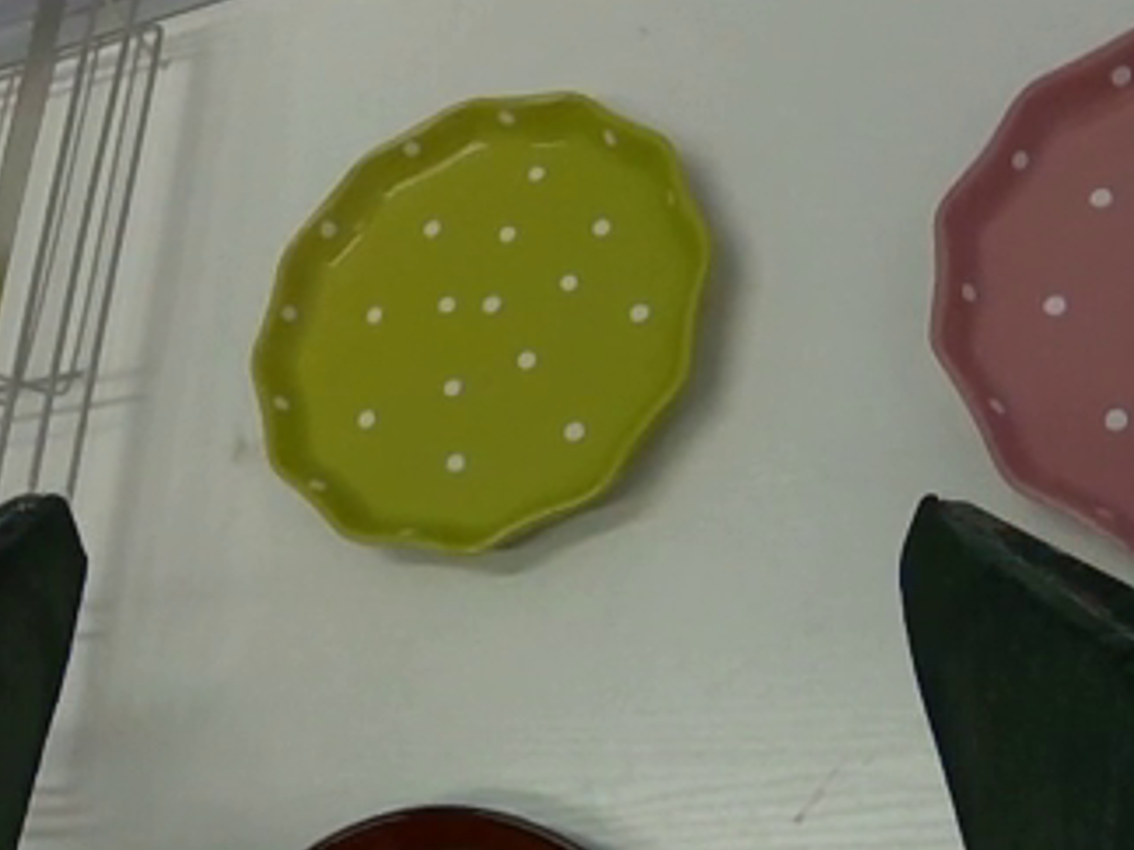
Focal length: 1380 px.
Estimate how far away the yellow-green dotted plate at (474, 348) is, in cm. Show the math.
Physical span ≈ 19.2 cm
Edges: (337, 527), (622, 120)
Apparent span = √((622 − 337)² + (527 − 120)²) = 497 px
Distance = focal length × physical span / apparent span = 1380 × 19.2 / 497 = 53.3 cm
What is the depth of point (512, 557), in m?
0.501
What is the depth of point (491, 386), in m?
0.527
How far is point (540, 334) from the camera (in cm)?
52.6
